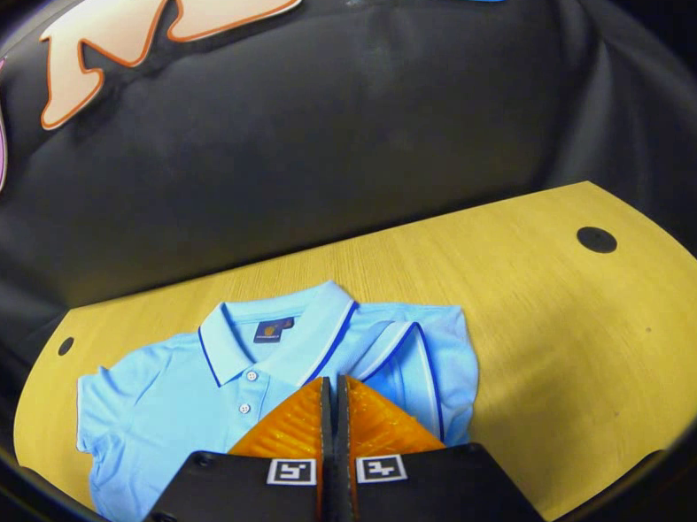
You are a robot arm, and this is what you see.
[INFO] farther target (the surface at column 421, row 419, the surface at column 183, row 192): The surface at column 183, row 192.
[INFO] the surface at column 519, row 121 camera distance: 0.29 m.
[INFO] the surface at column 186, row 211 depth (from camera): 0.31 m.
[INFO] depth order the surface at column 249, row 112 vs the surface at column 318, row 423 - farther: The surface at column 249, row 112.
[INFO] the surface at column 342, row 306 depth value: 0.27 m.
